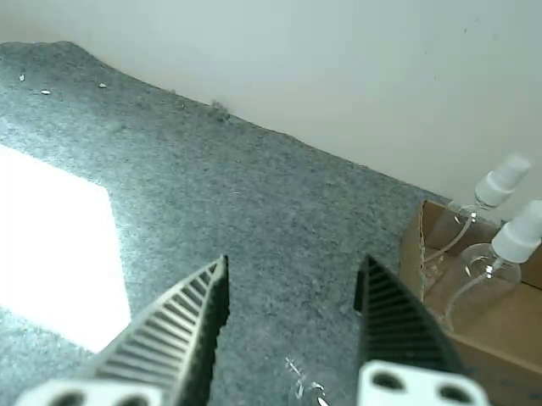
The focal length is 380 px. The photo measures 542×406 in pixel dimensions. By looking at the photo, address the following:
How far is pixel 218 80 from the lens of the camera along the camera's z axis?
0.58 meters

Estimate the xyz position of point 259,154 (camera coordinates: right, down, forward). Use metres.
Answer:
(-0.016, -0.066, 0.525)

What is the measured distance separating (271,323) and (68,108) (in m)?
0.40

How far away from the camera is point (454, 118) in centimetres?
50.0

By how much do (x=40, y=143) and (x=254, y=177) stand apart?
25.6 centimetres

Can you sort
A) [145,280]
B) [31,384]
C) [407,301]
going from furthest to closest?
[145,280] → [31,384] → [407,301]

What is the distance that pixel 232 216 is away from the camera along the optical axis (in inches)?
17.11

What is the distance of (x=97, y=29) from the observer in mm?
597

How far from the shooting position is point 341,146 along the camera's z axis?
57.8cm

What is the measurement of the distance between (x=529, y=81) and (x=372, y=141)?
0.20 m

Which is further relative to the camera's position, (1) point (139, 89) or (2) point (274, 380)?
(1) point (139, 89)

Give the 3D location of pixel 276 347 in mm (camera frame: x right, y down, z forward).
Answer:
(5, 128, 338)

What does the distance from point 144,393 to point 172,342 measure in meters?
0.02

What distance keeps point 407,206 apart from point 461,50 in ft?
0.65

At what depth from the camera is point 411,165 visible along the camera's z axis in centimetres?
55.6

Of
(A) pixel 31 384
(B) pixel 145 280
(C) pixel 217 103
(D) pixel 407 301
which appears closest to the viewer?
(D) pixel 407 301

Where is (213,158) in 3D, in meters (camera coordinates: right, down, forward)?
(-0.075, -0.057, 0.498)

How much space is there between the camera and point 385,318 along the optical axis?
0.10 m

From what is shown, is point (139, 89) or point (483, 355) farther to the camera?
point (139, 89)

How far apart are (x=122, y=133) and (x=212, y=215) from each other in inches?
7.03

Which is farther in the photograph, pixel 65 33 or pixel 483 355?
pixel 65 33

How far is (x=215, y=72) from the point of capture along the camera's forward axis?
575mm

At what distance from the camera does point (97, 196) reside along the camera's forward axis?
16.18 inches
